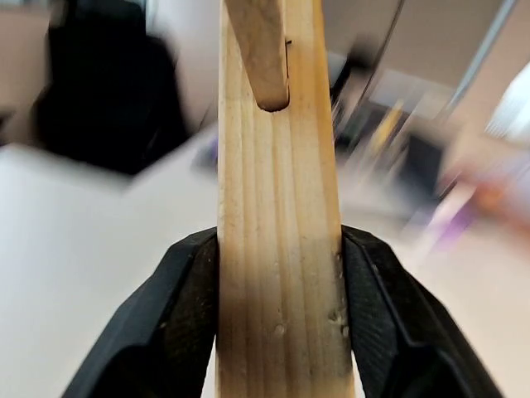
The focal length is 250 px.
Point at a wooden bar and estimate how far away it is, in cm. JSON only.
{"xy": [284, 340], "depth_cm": 7.7}
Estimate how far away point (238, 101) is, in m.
0.095
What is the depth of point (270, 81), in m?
0.084
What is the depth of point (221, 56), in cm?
10.0
